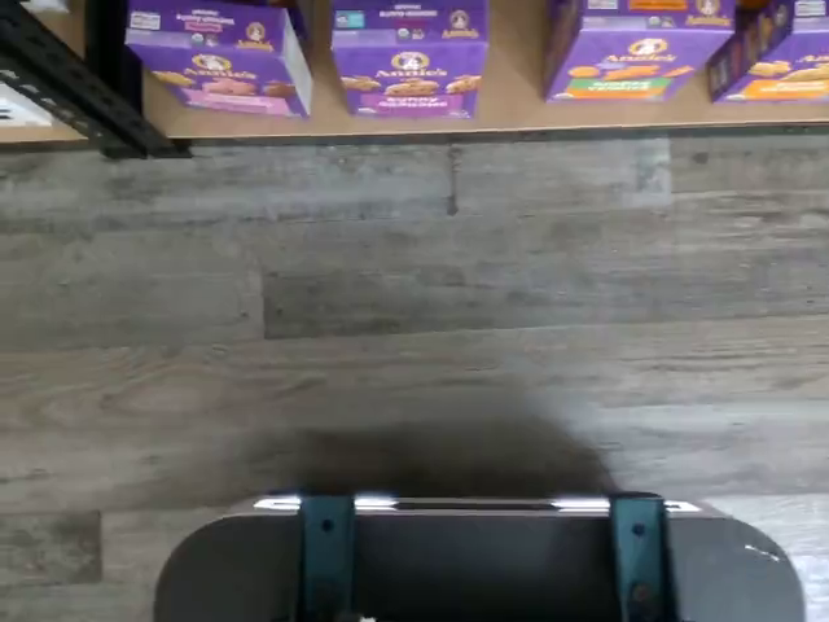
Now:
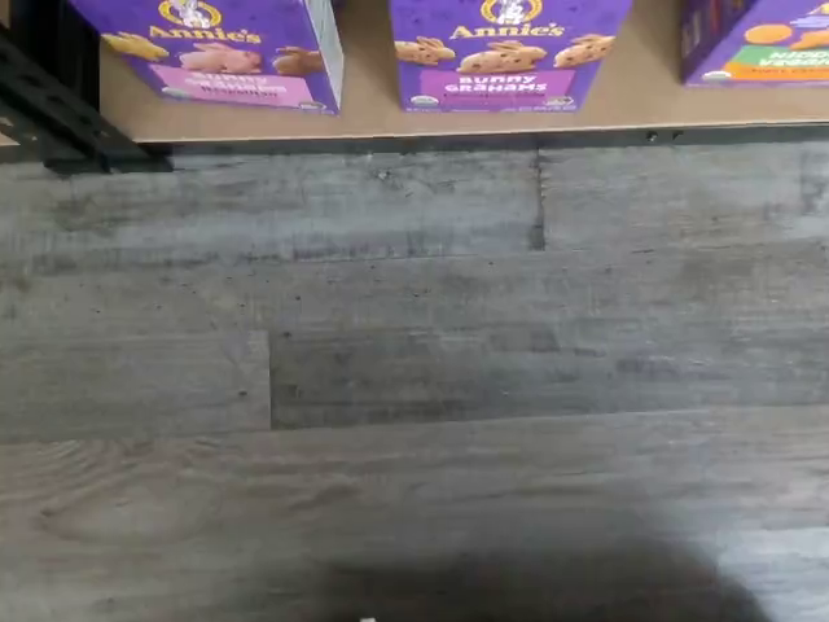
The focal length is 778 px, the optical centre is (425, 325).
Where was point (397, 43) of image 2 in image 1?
[342, 78]
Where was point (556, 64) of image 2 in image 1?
[448, 91]
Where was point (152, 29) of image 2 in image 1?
[186, 70]
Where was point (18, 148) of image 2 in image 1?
[86, 141]
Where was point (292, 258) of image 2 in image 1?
[277, 220]
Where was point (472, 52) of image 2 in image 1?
[391, 84]
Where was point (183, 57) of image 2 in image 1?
[204, 85]
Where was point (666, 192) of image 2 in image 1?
[542, 174]
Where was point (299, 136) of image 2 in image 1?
[282, 134]
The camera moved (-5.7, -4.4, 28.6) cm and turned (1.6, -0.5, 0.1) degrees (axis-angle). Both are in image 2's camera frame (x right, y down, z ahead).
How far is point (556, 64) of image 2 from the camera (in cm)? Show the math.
Same point in image 1: (448, 91)
Lens distortion: small
With the camera's turn undone = (448, 91) rotated by (-1.6, 0.5, -0.1) degrees = (454, 114)
Shift in x = 454 - 556 = -102 px
Pixels from centre = 454 - 425 = 29 px
Depth = (focal length · move right - pixels from centre · move ahead) / shift = (778 · (-5.7) - 29 · 28.6) / (-102) = (-4434.6 - 829.4) / (-102) = -5264 / (-102) = 51.6 cm
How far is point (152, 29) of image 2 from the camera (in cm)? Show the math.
Same point in image 1: (186, 70)
Lens distortion: small
With the camera's turn undone = (186, 70) rotated by (-1.6, 0.5, -0.1) degrees = (195, 95)
Shift in y = 95 - 29 = 66 px
Pixels from centre = 95 - 325 = -230 px
Depth = (focal length · move down - pixels from centre · move ahead) / shift = (778 · (-4.4) - (-230) · 28.6) / 66 = (-3423.2 - (-6578)) / 66 = 3154.8 / 66 = 47.8 cm
